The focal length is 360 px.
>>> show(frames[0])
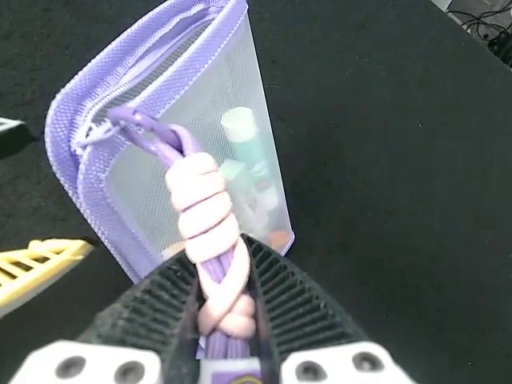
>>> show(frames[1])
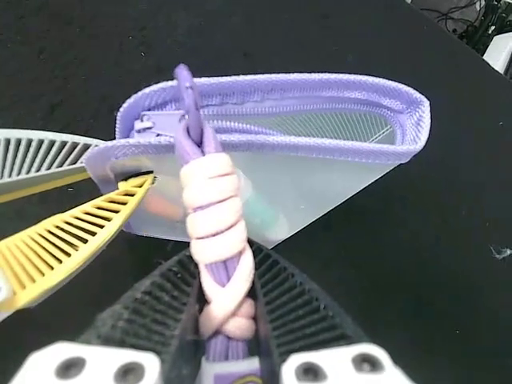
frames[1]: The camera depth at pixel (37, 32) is 13 inches.
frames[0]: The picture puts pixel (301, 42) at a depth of 14 inches.
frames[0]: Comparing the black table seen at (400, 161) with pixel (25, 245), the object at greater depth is the black table seen at (400, 161).
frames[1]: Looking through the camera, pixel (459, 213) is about 14 inches away.
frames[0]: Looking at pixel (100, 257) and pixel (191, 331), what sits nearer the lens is pixel (191, 331).
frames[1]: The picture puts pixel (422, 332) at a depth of 13 inches.
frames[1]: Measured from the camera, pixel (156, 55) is 14 inches away.
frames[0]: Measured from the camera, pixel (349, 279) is 13 inches away.
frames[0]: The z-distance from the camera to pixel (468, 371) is 13 inches.
